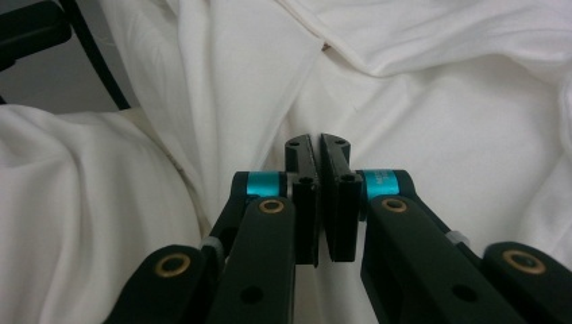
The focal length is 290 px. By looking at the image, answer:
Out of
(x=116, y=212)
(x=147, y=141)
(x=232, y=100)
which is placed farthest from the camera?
(x=147, y=141)

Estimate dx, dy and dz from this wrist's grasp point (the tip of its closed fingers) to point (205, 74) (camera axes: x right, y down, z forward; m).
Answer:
(-0.053, -0.054, 0.050)

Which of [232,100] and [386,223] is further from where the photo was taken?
[232,100]

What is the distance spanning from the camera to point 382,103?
0.531ft

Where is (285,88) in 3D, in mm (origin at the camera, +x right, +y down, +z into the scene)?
(0, -37, 149)

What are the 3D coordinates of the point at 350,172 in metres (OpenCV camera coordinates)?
(0.019, 0.003, 0.085)

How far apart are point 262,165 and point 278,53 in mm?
64

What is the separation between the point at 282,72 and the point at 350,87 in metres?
0.04

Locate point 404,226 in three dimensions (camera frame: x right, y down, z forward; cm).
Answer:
(2.6, 1.4, 6.5)

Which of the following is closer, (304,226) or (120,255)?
(304,226)

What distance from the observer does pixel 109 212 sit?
0.20 m

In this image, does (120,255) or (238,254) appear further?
(120,255)

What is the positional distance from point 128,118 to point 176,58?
15.0 centimetres

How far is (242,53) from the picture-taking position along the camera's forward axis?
0.16 meters

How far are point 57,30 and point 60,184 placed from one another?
10.07 inches

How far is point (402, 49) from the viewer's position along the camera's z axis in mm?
167

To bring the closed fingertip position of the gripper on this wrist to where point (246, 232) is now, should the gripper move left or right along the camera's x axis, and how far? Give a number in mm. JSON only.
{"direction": "left", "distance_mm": 17}

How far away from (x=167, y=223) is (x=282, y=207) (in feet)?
0.56

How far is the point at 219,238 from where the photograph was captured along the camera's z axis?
0.237 ft

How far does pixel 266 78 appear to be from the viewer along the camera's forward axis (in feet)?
0.50

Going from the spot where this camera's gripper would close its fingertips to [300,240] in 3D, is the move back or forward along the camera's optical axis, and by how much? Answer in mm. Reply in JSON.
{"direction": "back", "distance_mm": 25}

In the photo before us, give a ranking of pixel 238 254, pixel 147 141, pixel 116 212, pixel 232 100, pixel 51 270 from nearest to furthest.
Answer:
pixel 238 254 < pixel 232 100 < pixel 51 270 < pixel 116 212 < pixel 147 141

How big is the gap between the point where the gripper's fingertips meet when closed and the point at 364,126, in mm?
59

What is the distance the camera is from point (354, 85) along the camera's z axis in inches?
6.44

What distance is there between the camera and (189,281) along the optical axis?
5.3 cm

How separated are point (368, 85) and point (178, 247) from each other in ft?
0.46

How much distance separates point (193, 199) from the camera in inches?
9.29
